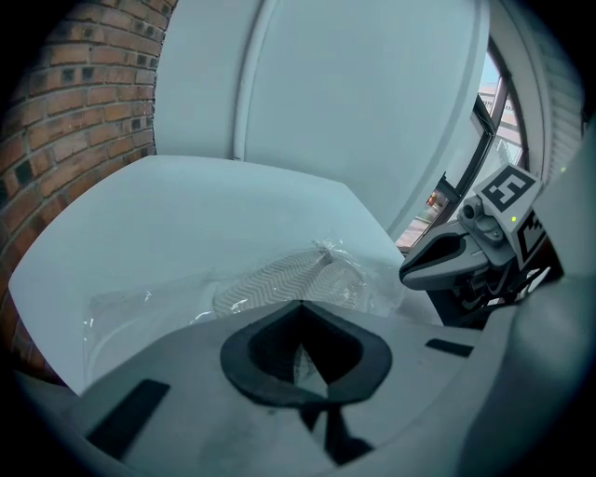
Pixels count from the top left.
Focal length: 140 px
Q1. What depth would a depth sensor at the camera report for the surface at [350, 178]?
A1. around 58.7 cm

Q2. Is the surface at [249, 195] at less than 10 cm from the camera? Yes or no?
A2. no

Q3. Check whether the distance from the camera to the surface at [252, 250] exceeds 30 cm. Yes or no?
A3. no

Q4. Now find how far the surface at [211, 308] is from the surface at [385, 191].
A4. around 79.5 cm

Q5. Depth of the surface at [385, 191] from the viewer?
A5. around 63.7 cm

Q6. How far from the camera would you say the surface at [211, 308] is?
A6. around 11.4 cm

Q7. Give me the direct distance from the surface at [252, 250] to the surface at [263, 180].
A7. around 24.3 cm

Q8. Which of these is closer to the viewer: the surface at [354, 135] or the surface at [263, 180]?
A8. the surface at [263, 180]

